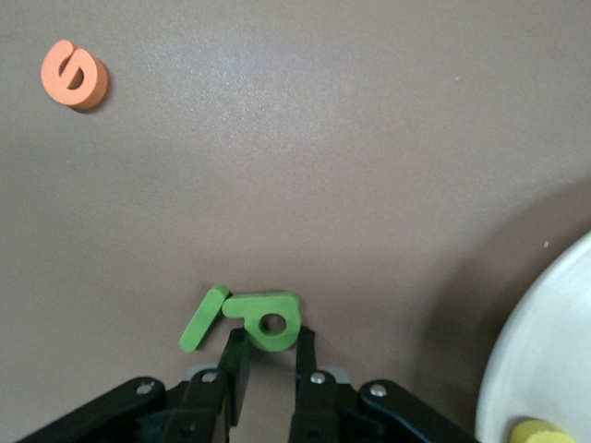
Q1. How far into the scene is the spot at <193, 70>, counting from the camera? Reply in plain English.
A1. It's about 0.156 m away.

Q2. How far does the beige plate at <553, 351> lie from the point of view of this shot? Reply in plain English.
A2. Around 0.141 m.

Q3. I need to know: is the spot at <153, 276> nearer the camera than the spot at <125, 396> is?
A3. No

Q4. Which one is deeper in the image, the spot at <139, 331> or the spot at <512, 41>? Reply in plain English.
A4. The spot at <139, 331>, it's more distant.

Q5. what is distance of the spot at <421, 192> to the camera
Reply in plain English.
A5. Estimated at 0.150 m.

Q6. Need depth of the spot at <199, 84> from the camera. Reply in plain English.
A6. The depth is 0.156 m.

